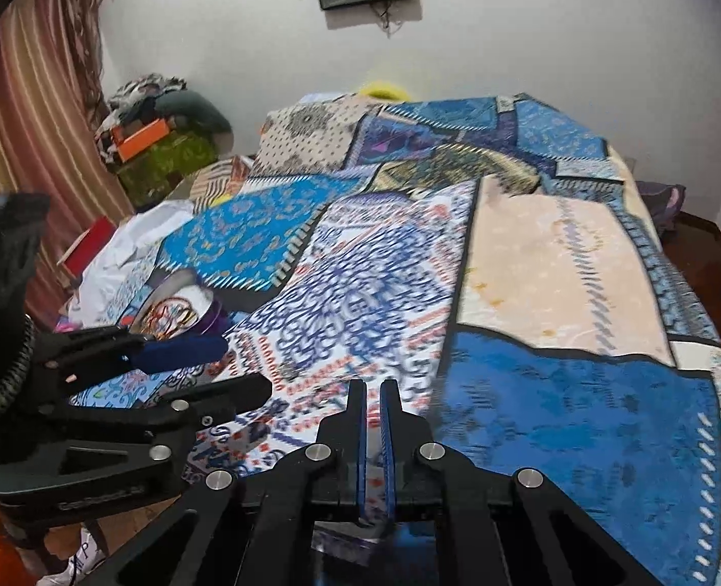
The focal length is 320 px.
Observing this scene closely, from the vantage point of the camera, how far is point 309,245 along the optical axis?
0.309 m

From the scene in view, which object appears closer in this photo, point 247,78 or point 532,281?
point 532,281

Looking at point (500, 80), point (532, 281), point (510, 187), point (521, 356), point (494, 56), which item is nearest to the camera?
point (521, 356)

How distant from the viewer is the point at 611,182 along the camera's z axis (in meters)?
0.365

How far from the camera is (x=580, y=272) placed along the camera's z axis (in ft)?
0.664

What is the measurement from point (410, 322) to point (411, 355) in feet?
0.071

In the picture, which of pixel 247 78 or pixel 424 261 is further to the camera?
pixel 247 78

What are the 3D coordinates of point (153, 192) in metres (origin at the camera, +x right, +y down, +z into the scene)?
(-1.116, -0.563, 1.384)

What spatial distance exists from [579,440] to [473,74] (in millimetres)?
1453

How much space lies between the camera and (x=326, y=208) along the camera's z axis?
340 millimetres

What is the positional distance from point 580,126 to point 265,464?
30.84 inches

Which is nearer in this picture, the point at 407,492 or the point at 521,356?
the point at 407,492

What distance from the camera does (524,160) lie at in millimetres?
471

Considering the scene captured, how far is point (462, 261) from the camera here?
0.209m

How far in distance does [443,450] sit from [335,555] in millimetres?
56

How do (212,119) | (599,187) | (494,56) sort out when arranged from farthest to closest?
(212,119) → (494,56) → (599,187)

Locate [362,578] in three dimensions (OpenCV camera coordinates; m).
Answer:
(0.000, 0.092, 0.071)

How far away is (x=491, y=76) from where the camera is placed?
1.043 meters

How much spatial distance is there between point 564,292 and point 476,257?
7.0cm

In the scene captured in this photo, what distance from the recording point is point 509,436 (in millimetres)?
116

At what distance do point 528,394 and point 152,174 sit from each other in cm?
177.8

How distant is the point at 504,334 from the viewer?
0.539 feet

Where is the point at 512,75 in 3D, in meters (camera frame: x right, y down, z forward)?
(0.644, -0.951, 1.005)
